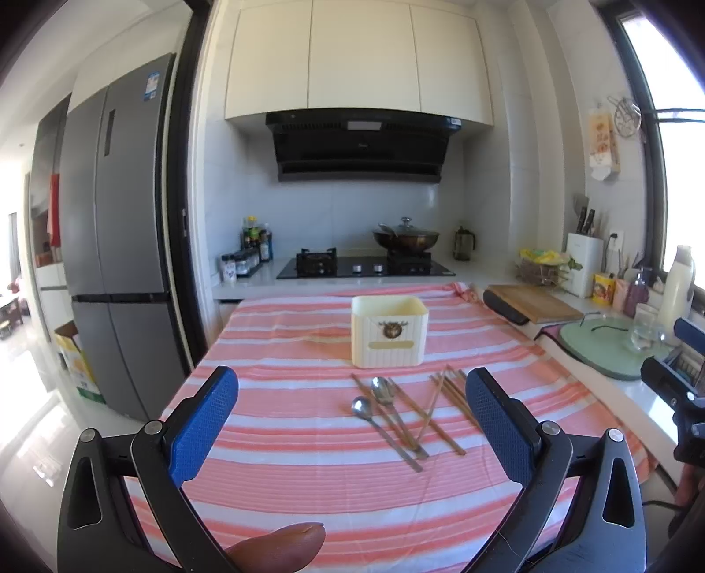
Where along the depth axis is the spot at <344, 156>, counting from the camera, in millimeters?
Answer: ~1270 millimeters
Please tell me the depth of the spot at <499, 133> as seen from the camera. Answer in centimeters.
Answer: ~99.2 centimeters
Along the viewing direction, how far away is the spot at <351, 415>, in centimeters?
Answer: ~43.8 centimeters
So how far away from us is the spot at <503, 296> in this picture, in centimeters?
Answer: ~79.7 centimeters
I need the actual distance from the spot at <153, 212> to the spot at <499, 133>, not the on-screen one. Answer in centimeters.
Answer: ~154.7 centimeters
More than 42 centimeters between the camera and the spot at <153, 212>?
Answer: Yes
